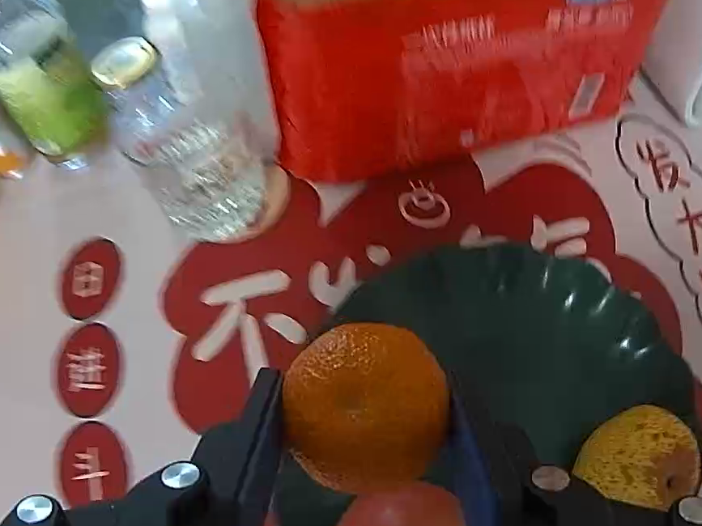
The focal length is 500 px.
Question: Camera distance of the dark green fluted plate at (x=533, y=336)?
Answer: 273 mm.

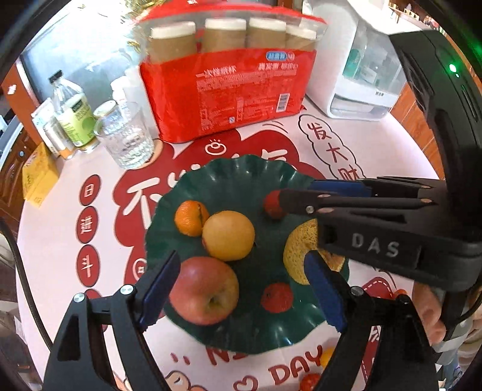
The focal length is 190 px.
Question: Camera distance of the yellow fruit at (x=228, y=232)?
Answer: 170 mm.

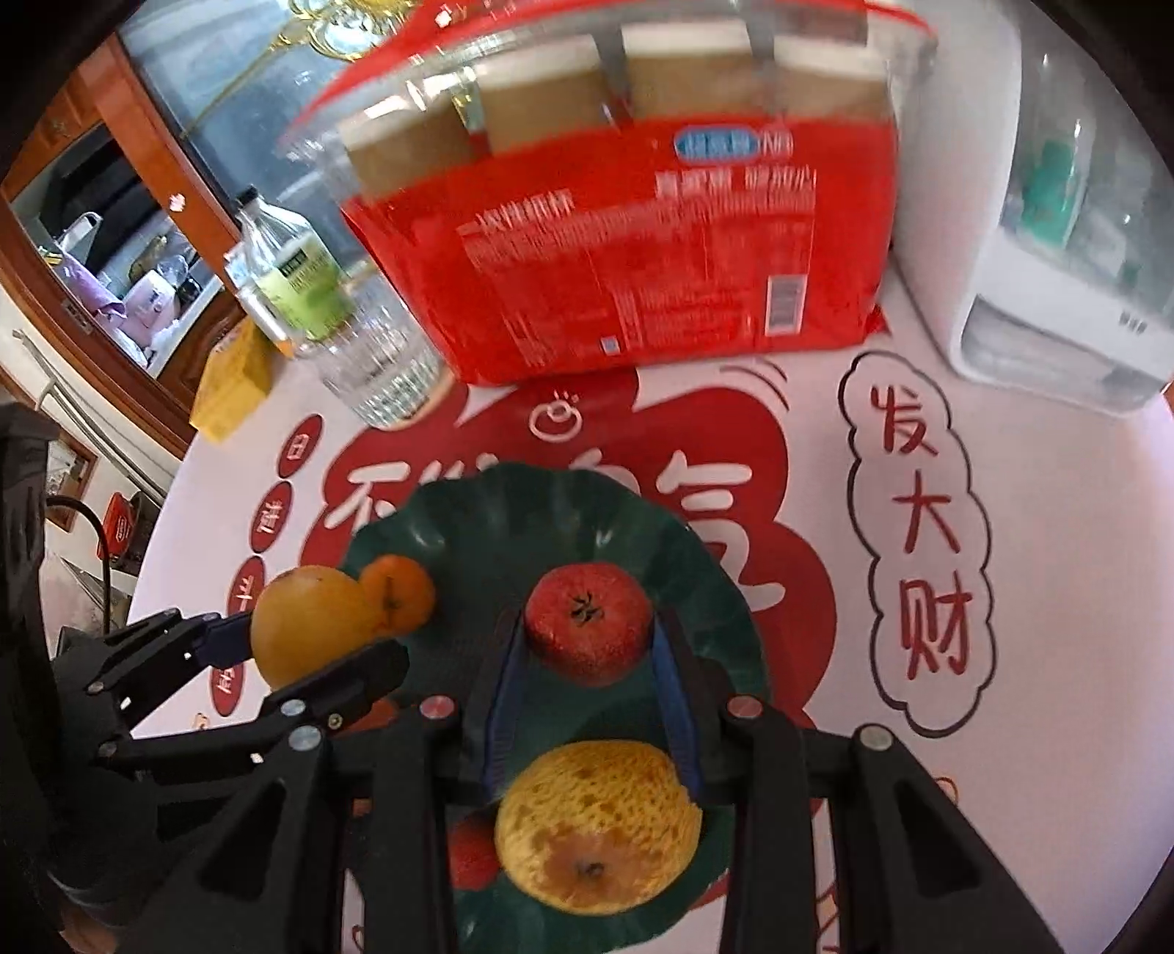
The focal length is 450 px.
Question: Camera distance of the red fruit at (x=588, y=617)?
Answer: 110 mm.

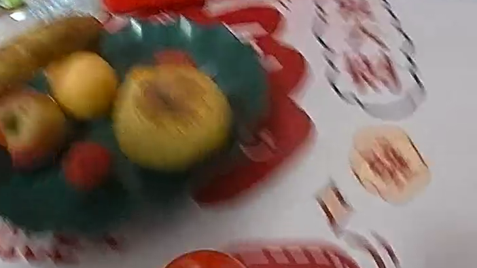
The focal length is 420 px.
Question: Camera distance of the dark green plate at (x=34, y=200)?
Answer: 279 mm.

